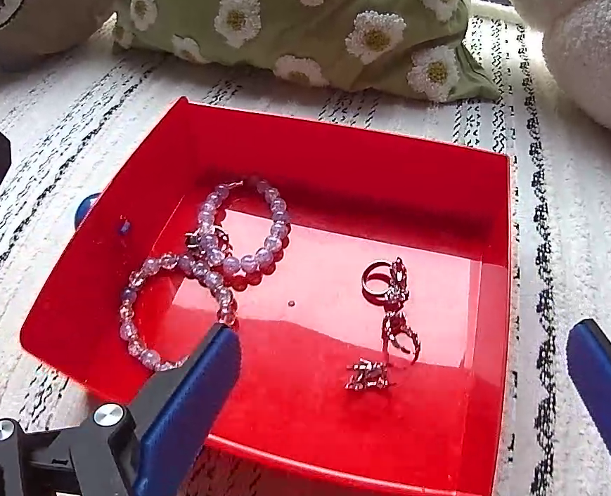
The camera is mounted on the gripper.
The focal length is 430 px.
Taking depth into account, the surface at <591, 188> and the surface at <70, 394> are 368 millimetres apart.
Taking depth into account, the surface at <354, 398> and the surface at <557, 315> are 123 millimetres apart.
Taking depth into account, the surface at <252, 358> and the surface at <203, 147> are 142 millimetres apart.
Looking through the camera, the surface at <354, 398> is about 200 millimetres away.
Relative to the camera, the surface at <150, 0> is deeper than the surface at <252, 358> by 123 millimetres.
Relative to the camera, the surface at <591, 188> sits at a depth of 263 millimetres.
